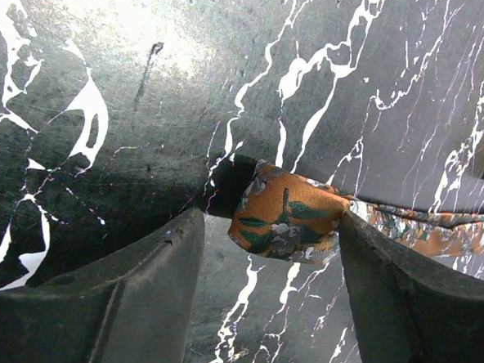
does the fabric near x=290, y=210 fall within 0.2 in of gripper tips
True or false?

False.

